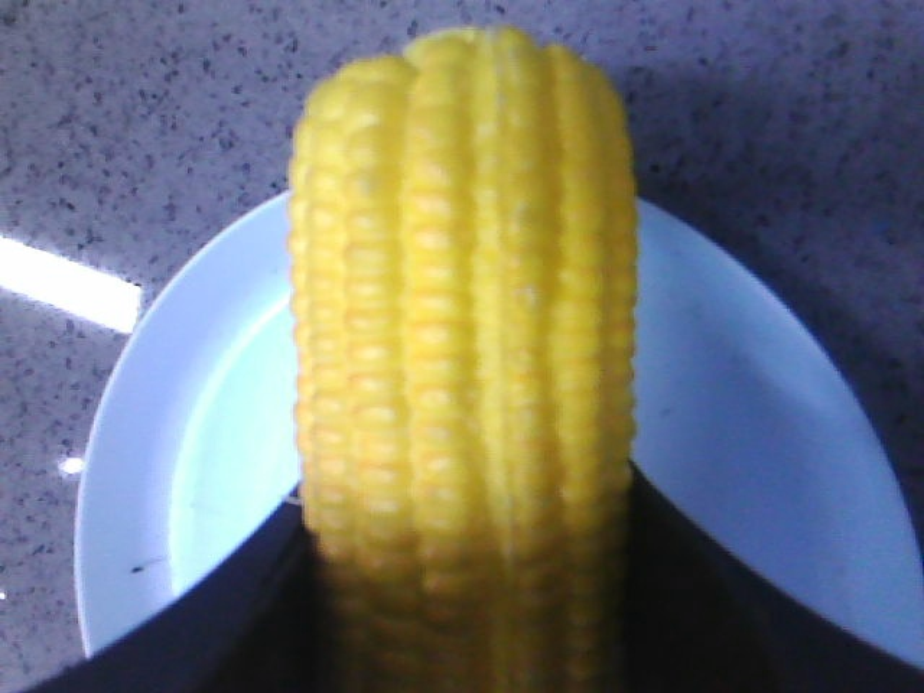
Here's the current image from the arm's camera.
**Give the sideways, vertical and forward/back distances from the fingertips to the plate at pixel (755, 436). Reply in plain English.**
I'd say 57 mm right, 0 mm up and 30 mm forward.

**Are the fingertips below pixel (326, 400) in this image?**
Yes.

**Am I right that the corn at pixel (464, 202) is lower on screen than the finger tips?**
No.

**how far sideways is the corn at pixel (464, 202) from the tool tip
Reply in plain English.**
It's 2 mm left.

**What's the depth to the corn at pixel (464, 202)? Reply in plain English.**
That's 93 mm.

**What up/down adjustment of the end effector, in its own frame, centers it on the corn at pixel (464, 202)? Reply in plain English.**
Should be 54 mm up.

